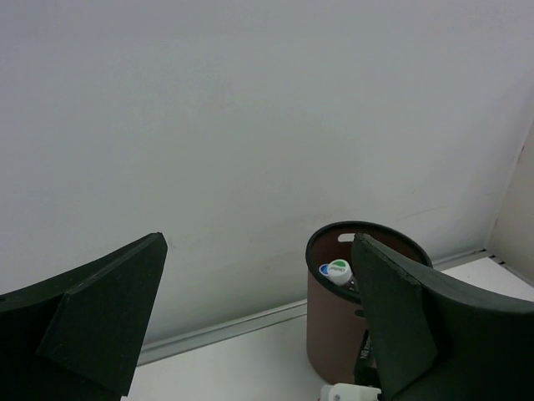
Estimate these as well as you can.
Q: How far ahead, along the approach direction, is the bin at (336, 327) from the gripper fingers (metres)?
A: Roughly 0.091 metres.
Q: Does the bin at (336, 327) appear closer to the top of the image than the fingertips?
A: No.
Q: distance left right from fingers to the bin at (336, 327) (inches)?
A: 4.3 inches to the right.
